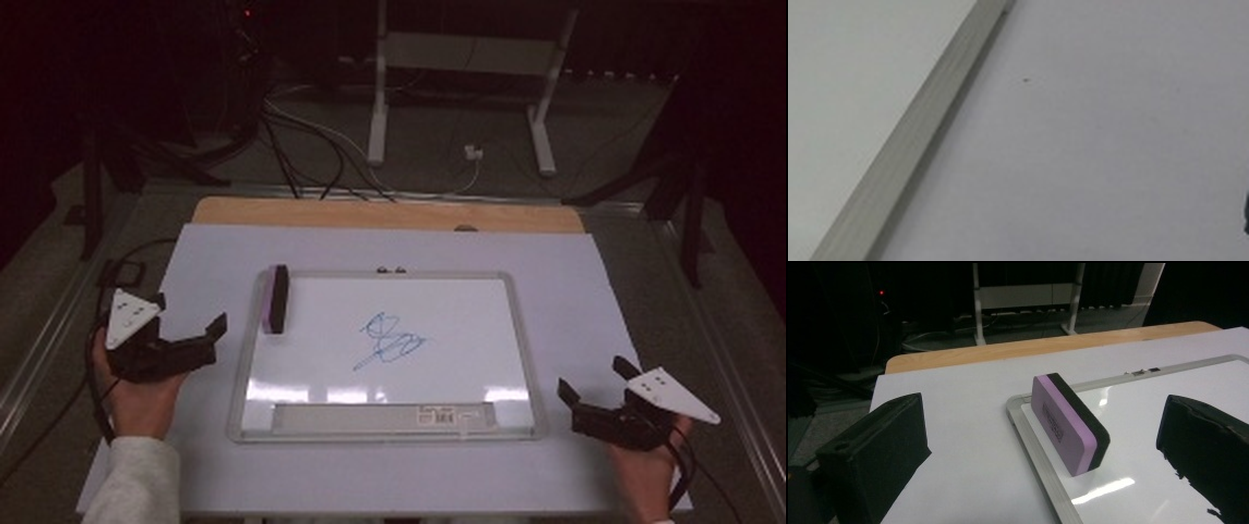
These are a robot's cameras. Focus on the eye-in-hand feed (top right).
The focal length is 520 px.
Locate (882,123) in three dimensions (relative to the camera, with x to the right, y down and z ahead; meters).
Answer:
(-0.058, -0.003, 0.217)

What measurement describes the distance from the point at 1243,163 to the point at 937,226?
0.425 feet

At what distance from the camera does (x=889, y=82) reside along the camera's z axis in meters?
0.237

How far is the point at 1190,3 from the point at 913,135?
202mm

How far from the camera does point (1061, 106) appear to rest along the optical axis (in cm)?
24.6

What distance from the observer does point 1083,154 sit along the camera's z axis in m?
0.224

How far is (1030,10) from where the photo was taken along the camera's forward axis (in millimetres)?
305

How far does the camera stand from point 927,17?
278 millimetres

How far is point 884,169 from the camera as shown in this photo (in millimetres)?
197

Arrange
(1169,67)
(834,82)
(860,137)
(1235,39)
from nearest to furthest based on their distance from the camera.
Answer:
(860,137)
(834,82)
(1169,67)
(1235,39)

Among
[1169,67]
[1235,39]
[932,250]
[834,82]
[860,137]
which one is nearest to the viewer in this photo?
[932,250]

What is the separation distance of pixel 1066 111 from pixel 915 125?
70 millimetres

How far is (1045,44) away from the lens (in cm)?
28.1

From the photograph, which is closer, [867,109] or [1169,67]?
[867,109]

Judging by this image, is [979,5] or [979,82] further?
[979,5]

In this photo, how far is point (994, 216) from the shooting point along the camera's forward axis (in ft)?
0.642

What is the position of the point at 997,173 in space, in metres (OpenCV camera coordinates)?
(-0.009, 0.017, 0.211)

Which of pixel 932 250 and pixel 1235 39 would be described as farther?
pixel 1235 39

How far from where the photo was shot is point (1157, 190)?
0.703 ft

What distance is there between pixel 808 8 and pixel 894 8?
49mm

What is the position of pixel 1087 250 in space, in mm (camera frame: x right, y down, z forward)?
(23, 41, 191)

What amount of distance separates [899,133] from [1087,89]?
96mm
